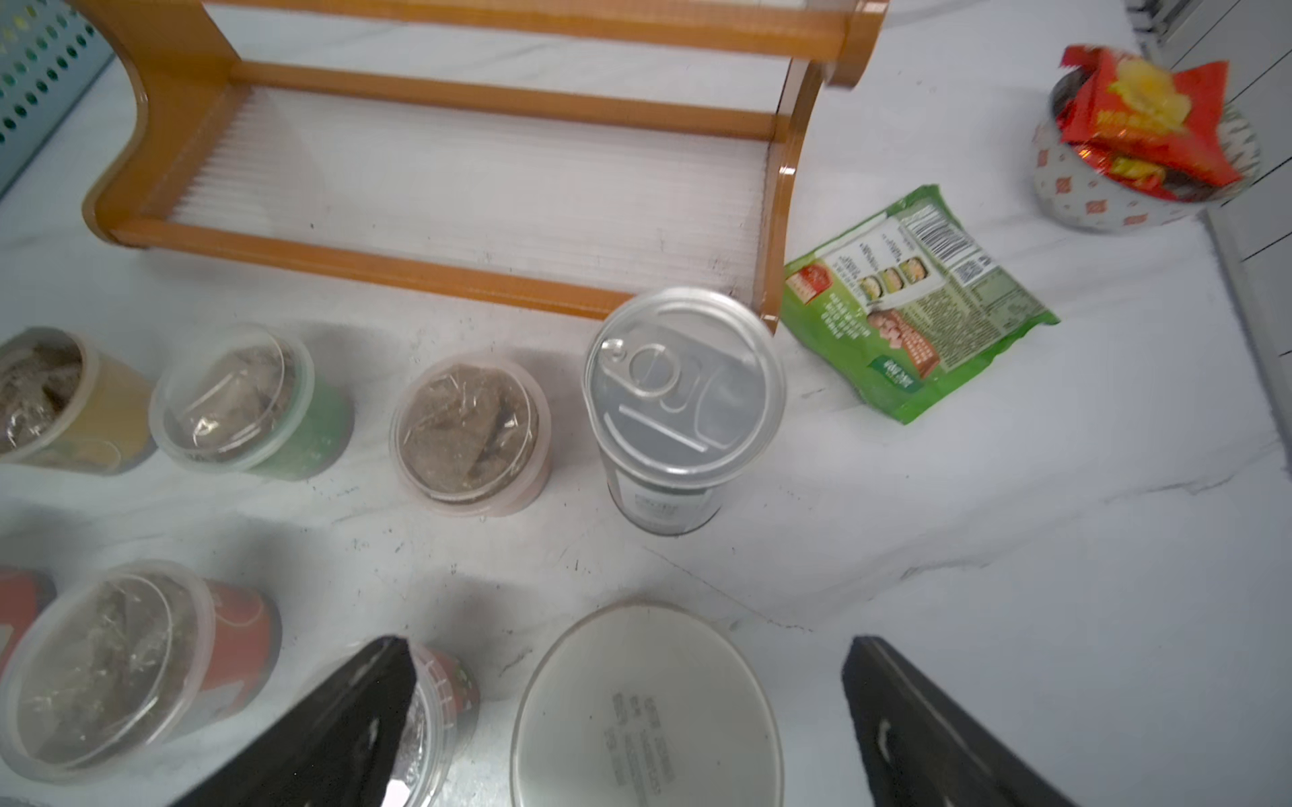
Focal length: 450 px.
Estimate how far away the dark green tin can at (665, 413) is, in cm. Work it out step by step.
Real size ≈ 7.0 cm
Opposite edges: (594, 435), (784, 379)
Apparent size = √((784 - 594)² + (435 - 379)²) = 198 px
Distance from the camera = focal length × real size / apparent size = 450 × 7.0 / 198 = 15.9 cm
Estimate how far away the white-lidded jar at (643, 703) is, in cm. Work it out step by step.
Real size ≈ 7.6 cm
Opposite edges: (520, 703), (768, 703)
Apparent size = 768 - 520 = 248 px
Distance from the camera = focal length × real size / apparent size = 450 × 7.6 / 248 = 13.8 cm
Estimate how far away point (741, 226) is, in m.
0.338
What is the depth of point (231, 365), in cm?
24.5
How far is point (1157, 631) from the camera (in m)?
0.231
